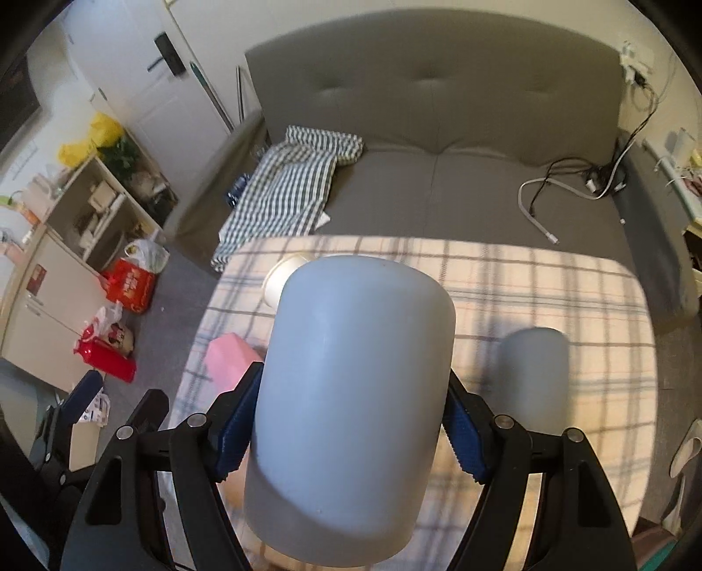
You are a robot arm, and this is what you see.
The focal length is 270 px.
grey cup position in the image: (351, 395)
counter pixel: (549, 286)
